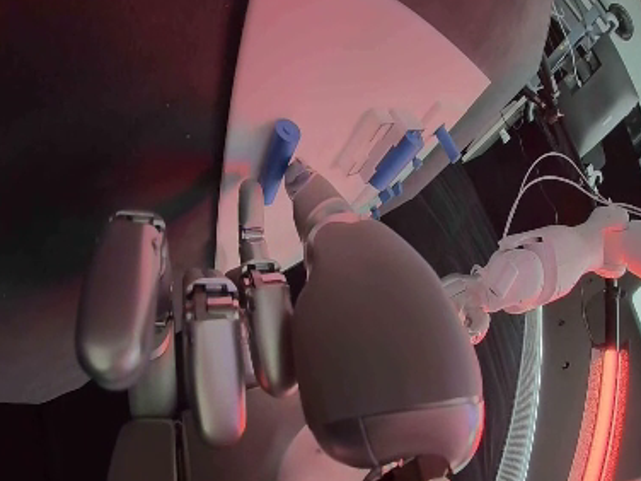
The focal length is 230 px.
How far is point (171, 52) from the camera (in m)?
0.061
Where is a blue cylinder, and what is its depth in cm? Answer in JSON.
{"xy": [408, 145], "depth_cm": 17.5}
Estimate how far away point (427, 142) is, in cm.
27.3
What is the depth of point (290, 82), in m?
0.099
